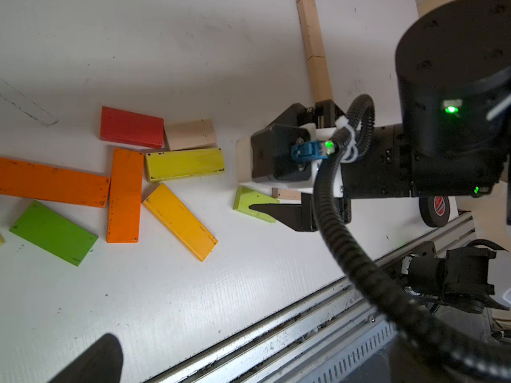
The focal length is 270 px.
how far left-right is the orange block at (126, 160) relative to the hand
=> 0.131 m to the left
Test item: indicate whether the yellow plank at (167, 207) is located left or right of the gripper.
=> left
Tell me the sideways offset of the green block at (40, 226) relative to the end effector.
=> 0.188 m to the left
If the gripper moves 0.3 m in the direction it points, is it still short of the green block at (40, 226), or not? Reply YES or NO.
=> NO
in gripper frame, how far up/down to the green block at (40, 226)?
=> 0.040 m down
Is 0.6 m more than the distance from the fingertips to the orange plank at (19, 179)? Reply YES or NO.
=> YES
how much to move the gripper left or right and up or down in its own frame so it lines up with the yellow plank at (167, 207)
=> 0.095 m to the left, 0.054 m down
